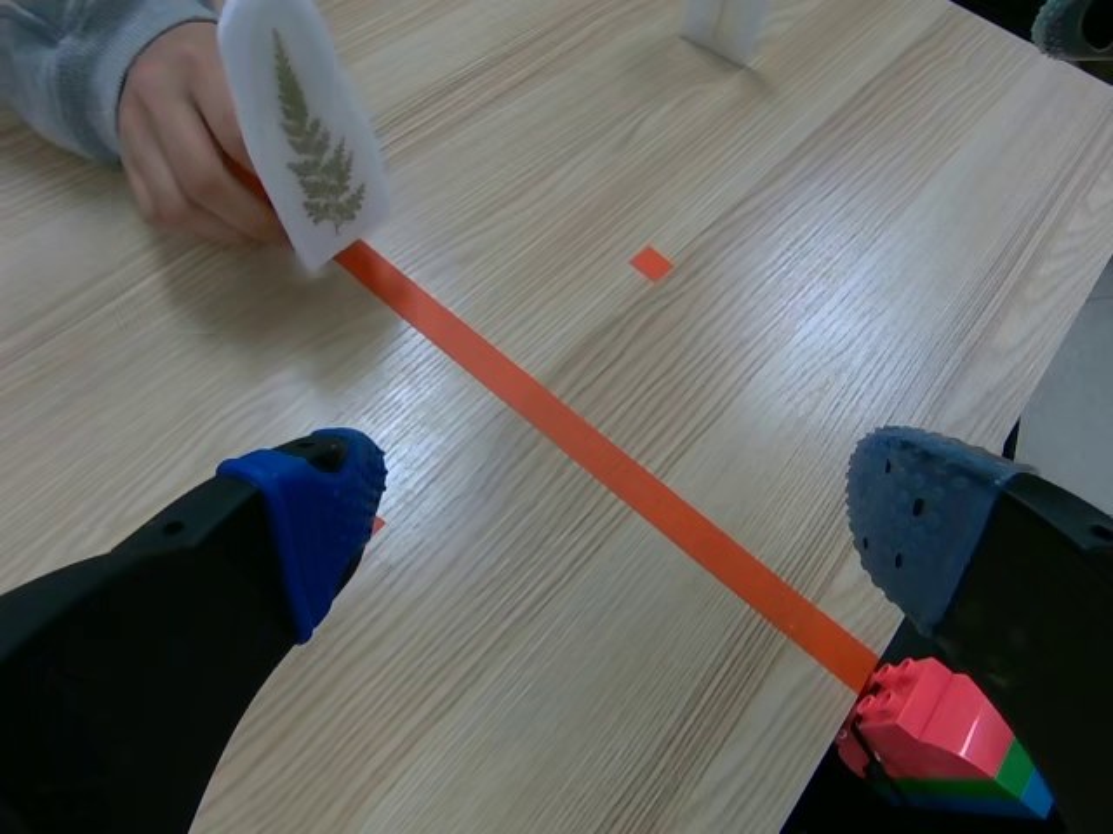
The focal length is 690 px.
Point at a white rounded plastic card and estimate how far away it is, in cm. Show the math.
Location: (310, 139)
Edge pixels: (248, 146), (355, 96)
Size in the image = sqrt((355 - 248)^2 + (146 - 96)^2) = 118 px
Physical size: about 4.8 cm
Distance from the camera = focal length * physical size / size in the image = 690 * 4.8 / 118 = 28.1 cm
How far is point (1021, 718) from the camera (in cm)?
8.3
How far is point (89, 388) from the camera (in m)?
0.316
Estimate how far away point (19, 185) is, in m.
0.366
